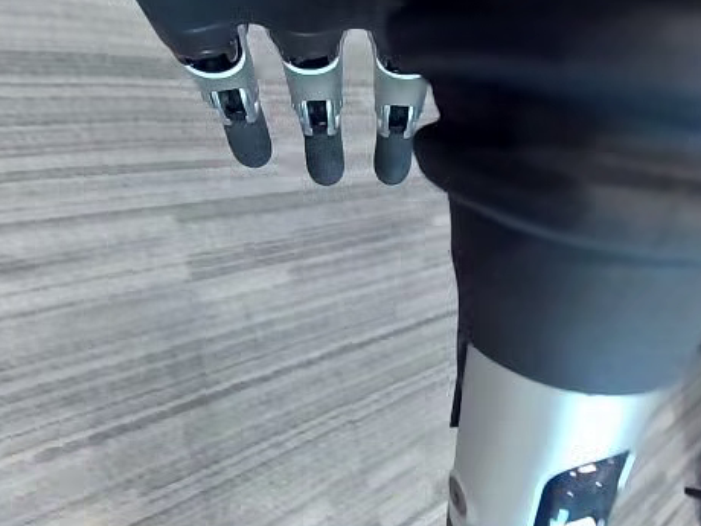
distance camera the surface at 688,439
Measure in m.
1.134m.
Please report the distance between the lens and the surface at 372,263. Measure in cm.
74.4cm.
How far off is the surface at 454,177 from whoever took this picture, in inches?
2.5in.
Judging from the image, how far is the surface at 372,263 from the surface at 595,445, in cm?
67.4cm.
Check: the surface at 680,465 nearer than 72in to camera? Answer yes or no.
Yes.
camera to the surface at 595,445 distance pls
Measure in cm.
7.1cm.
